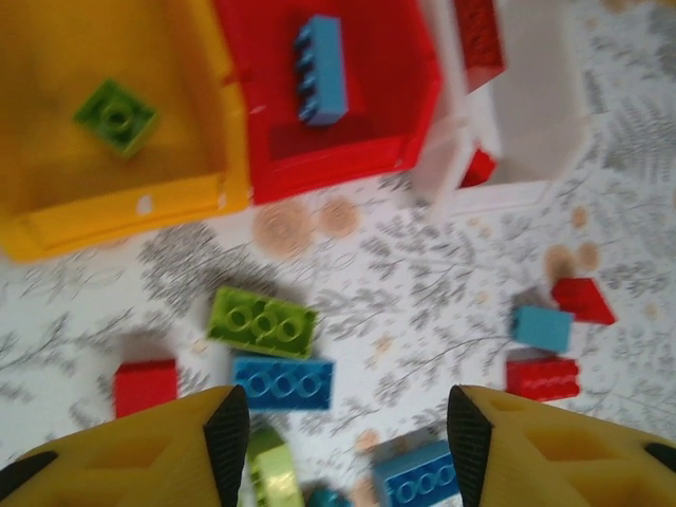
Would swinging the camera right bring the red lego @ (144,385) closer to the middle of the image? no
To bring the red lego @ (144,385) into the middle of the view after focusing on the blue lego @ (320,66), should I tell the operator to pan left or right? left
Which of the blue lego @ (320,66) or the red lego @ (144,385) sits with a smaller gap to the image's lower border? the red lego
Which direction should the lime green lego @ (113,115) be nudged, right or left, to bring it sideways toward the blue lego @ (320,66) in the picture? right
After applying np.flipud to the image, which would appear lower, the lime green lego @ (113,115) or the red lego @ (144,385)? the lime green lego
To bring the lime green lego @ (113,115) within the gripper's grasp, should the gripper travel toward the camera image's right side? no
